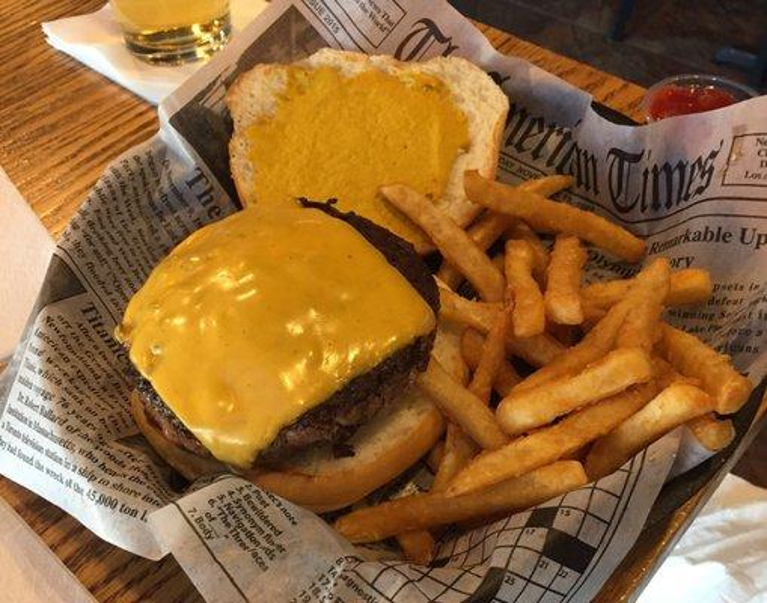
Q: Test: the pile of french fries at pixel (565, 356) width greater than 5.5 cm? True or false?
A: True.
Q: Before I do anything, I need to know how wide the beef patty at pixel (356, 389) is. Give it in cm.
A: 9.9 cm or so.
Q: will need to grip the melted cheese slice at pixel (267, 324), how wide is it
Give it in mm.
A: Close to 94 mm.
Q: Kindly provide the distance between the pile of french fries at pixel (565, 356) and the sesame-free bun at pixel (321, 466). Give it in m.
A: Straight line: 0.094 m.
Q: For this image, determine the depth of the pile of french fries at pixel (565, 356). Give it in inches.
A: Somewhere near 18.3 in.
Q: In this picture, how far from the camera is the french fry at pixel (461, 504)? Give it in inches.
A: The french fry at pixel (461, 504) sits about 17.4 in away.
